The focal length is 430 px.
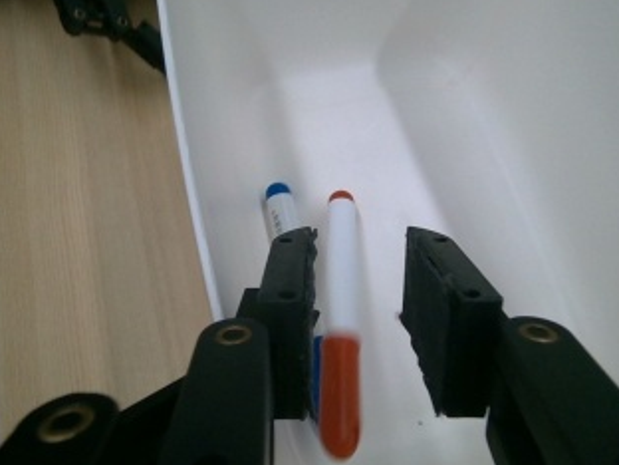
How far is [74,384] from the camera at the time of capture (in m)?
0.218

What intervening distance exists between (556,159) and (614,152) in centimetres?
3.4

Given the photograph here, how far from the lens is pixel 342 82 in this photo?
27.9 centimetres

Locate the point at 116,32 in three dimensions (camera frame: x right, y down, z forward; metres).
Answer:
(-0.110, -0.113, 0.246)

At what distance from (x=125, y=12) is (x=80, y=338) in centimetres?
18.1

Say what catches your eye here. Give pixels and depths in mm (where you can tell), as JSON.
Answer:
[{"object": "red cap", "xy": [340, 394]}, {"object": "blue cap", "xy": [278, 189], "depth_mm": 240}]

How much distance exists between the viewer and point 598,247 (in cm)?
22.4

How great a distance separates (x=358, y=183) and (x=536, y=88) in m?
0.111

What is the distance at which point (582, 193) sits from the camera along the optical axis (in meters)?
0.222

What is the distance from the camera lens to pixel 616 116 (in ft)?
0.630

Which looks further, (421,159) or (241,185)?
(421,159)

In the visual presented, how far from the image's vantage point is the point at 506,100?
0.839ft

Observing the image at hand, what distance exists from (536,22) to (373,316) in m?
0.177

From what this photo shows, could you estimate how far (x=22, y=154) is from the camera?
263 millimetres

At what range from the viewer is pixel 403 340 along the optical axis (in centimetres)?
22.7

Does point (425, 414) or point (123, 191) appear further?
point (123, 191)

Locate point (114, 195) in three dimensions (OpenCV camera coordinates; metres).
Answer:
(-0.114, -0.021, 0.255)
